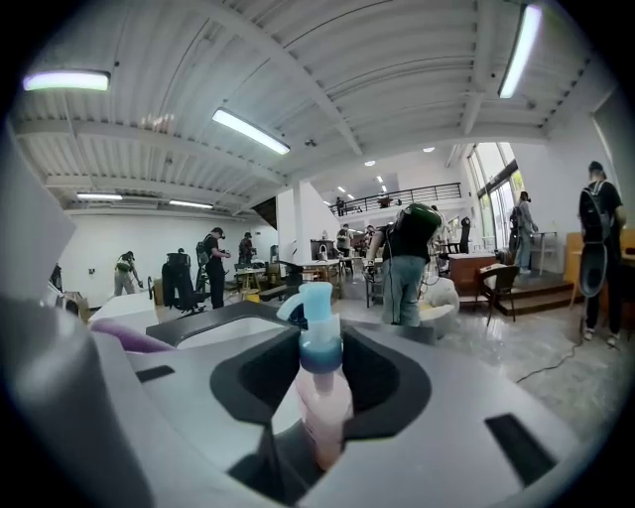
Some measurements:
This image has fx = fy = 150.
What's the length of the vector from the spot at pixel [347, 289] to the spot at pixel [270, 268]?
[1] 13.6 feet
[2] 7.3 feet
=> [2]
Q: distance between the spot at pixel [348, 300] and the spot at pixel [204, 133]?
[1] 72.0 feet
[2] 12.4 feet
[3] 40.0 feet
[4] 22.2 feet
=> [2]
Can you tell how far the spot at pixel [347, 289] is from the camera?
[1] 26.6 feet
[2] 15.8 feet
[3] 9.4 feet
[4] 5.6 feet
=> [3]
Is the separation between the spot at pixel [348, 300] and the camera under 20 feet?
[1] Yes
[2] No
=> [1]
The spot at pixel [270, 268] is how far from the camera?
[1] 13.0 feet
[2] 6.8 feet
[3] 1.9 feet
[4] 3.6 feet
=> [1]
